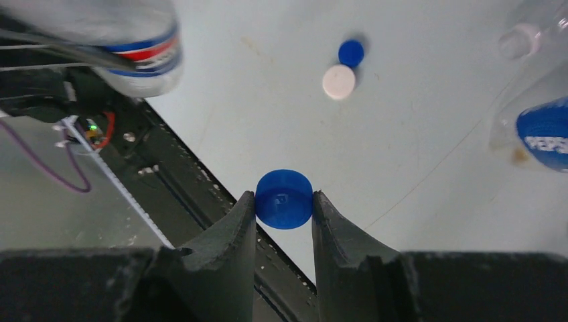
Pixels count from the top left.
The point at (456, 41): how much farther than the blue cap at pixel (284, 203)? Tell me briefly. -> Roughly 7.3 inches.
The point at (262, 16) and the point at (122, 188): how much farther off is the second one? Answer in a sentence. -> It's 3.0 inches deeper.
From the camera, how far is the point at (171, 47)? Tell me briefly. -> Looks like 6.1 inches.
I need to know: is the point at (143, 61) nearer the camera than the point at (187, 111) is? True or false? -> true
